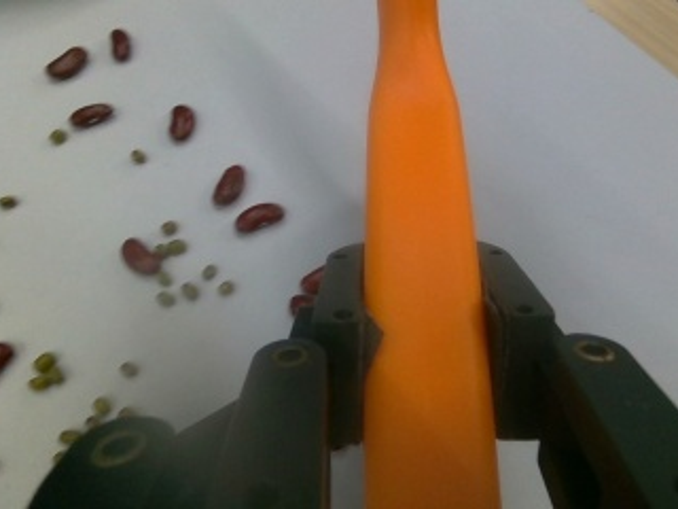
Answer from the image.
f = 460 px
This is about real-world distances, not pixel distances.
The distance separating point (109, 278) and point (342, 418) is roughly 10.4 centimetres.
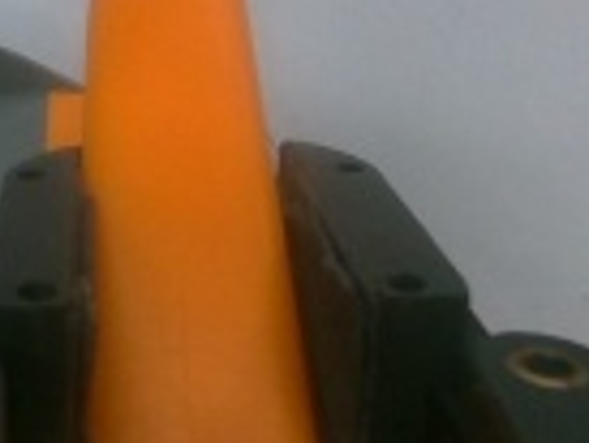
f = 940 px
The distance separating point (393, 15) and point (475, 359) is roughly 15.4 centimetres.
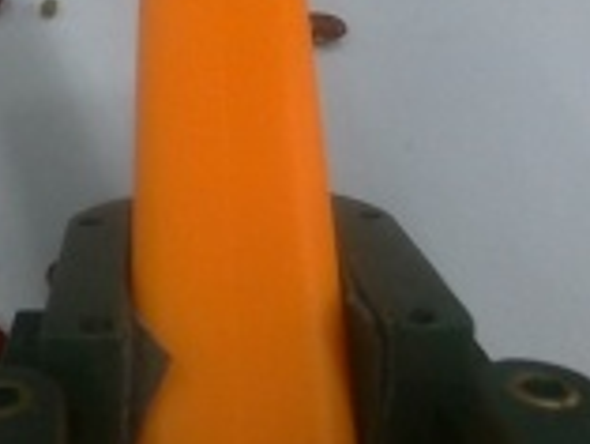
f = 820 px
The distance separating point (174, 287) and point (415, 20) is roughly 14.3 centimetres.
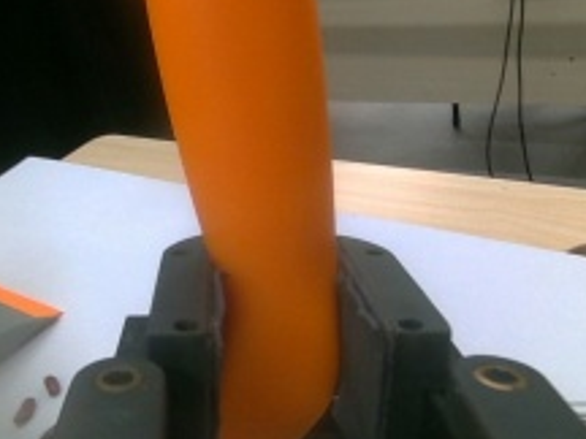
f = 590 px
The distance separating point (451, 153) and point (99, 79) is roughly 103.1 centimetres.
